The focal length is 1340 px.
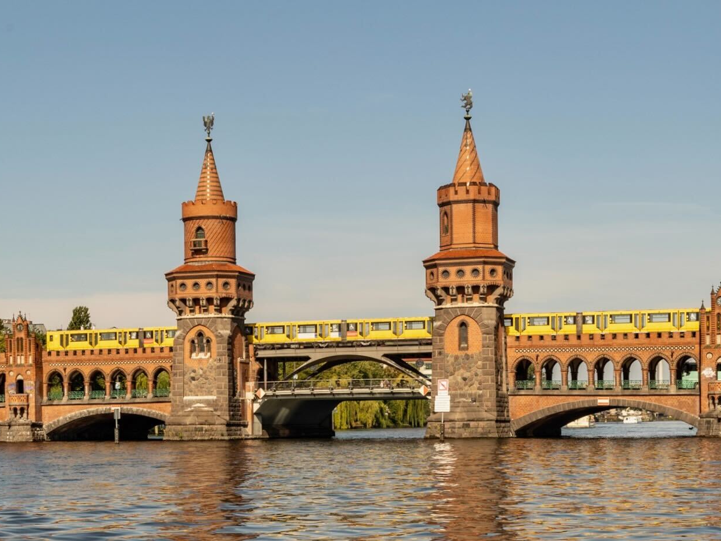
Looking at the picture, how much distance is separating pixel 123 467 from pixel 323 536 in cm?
3546

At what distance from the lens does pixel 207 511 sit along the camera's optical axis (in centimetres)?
4625

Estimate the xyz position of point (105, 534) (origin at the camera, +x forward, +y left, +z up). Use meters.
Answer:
(40.46, 7.71, -8.00)

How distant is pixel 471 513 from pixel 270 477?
19.6 m

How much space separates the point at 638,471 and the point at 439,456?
52.9ft

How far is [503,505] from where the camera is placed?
46.8 m

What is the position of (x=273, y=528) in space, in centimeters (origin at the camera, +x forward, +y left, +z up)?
(4153, 271, -801)

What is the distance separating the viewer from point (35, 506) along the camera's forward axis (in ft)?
164

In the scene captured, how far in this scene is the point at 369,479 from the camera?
6053 cm

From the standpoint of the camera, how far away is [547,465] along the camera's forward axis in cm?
6688

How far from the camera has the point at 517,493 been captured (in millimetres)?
51066

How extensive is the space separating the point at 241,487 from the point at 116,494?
208 inches

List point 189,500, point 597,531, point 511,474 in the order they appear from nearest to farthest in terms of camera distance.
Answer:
point 597,531
point 189,500
point 511,474

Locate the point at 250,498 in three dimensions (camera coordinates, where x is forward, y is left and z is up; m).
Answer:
(51.12, 4.21, -8.70)

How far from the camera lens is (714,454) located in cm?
7351

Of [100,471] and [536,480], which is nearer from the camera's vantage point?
[536,480]

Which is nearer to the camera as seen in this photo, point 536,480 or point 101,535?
point 101,535

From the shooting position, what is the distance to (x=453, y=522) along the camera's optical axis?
4213cm

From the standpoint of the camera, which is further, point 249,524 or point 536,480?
point 536,480

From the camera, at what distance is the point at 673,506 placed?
45.7 meters

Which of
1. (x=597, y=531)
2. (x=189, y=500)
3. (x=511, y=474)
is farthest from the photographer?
(x=511, y=474)

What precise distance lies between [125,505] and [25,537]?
30.7ft

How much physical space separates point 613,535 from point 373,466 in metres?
32.3
